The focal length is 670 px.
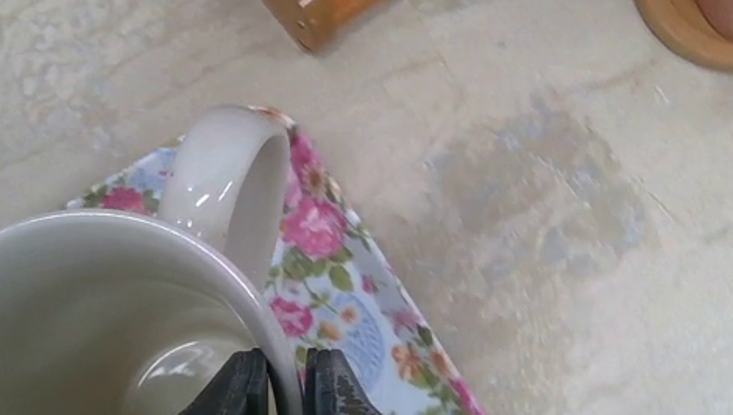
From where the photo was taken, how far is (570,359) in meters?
0.272

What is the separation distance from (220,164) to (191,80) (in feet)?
0.503

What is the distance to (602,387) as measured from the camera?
0.269 meters

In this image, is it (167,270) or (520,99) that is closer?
(167,270)

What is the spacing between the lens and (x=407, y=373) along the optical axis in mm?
265

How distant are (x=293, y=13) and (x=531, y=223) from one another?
13.3 centimetres

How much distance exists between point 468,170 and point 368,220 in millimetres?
48

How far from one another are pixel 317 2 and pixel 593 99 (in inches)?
5.02

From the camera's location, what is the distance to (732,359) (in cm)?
27.4

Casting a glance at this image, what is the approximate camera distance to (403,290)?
26.1 centimetres

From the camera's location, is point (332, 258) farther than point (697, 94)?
No

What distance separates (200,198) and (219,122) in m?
0.022

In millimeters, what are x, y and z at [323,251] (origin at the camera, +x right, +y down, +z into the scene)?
(-18, 19, 278)

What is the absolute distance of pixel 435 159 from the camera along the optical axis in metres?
0.294

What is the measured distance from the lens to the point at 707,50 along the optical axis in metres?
0.303

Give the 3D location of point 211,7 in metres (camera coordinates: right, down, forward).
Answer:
(-0.072, -0.092, 0.312)

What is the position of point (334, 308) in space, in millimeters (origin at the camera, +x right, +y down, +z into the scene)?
(-13, 41, 272)

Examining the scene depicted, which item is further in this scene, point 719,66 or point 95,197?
point 719,66

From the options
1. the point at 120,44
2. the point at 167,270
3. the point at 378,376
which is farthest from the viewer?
the point at 120,44

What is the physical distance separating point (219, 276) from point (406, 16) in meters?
0.206

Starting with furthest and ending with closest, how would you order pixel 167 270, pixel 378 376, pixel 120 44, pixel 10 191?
1. pixel 120 44
2. pixel 10 191
3. pixel 378 376
4. pixel 167 270

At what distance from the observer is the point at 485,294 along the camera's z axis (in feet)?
0.913

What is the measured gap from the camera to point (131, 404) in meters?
0.205
